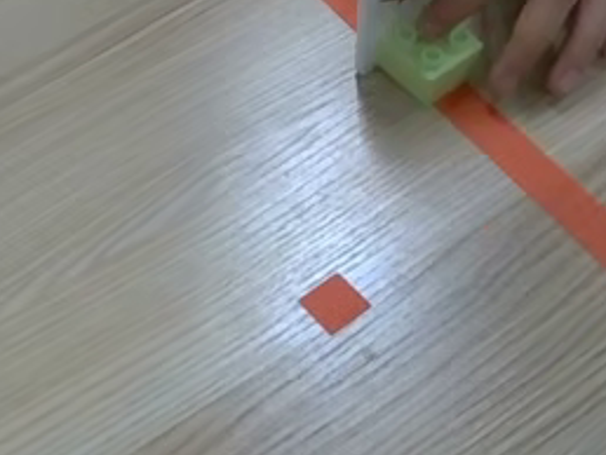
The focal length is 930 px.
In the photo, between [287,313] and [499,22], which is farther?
[499,22]

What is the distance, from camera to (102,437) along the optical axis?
341 mm

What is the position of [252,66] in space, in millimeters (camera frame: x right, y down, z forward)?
(-24, -75, 425)

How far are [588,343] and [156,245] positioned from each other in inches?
6.70

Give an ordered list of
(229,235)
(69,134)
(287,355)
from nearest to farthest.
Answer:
1. (287,355)
2. (229,235)
3. (69,134)

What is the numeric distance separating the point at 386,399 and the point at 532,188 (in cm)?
10.8

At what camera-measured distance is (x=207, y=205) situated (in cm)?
38.8

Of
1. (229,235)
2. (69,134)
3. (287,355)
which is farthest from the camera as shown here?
(69,134)

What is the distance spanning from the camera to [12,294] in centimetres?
37.2

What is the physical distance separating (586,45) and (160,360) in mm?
220

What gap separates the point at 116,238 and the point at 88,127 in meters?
0.061

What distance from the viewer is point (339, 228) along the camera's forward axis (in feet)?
1.245

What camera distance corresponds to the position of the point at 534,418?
0.337 metres

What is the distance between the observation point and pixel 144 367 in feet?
1.160

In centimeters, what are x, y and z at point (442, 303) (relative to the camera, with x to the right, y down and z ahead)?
(5.2, 2.8, 36.0)

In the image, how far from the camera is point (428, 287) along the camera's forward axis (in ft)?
1.194

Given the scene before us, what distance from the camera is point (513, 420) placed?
337 millimetres

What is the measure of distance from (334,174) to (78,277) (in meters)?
0.114

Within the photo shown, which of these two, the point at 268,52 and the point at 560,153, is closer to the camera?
the point at 560,153

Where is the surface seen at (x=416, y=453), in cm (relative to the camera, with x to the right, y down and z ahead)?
(3.9, 7.8, 33.3)

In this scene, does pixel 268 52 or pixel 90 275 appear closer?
pixel 90 275

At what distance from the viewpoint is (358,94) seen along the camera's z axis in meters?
0.413
